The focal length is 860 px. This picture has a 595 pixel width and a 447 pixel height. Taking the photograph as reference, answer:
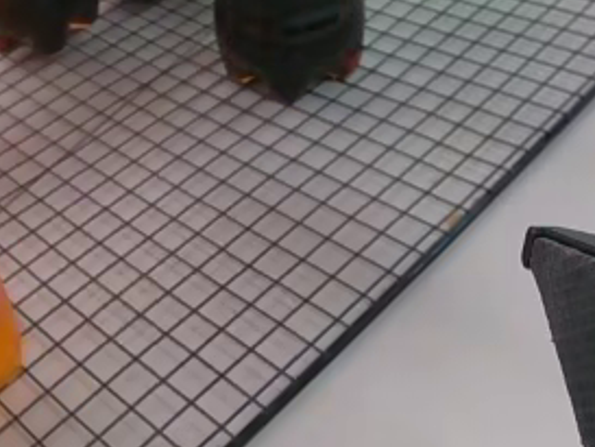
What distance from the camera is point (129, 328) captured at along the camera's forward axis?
10.59 inches

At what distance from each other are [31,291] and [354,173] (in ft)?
0.40

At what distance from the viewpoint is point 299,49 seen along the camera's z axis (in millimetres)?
328

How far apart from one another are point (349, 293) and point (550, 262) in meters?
0.17

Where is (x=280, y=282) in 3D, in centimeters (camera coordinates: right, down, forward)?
(-0.6, 1.9, 27.8)

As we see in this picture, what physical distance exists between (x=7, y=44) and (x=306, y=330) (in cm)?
21.0

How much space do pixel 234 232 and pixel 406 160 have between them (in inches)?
2.70

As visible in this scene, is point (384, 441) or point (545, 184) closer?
point (384, 441)

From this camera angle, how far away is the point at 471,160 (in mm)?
314

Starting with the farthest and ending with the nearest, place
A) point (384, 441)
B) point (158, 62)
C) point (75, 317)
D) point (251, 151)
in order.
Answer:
point (158, 62)
point (251, 151)
point (75, 317)
point (384, 441)

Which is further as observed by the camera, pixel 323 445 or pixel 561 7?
pixel 561 7

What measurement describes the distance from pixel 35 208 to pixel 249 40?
103 millimetres

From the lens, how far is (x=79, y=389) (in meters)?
0.25

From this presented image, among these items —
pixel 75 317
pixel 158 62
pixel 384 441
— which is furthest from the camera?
pixel 158 62

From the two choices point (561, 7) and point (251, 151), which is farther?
point (561, 7)

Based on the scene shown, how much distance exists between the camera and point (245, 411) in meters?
0.24

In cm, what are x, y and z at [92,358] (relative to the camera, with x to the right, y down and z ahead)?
(-6.3, 4.2, 26.1)

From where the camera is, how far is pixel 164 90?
36.1cm

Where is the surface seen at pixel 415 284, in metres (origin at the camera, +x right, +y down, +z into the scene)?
(0.035, 0.019, 0.275)

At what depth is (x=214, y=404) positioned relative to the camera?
24.7 centimetres

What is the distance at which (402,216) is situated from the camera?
0.29 meters

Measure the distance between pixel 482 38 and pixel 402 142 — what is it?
75mm

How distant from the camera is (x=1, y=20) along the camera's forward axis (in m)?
0.36
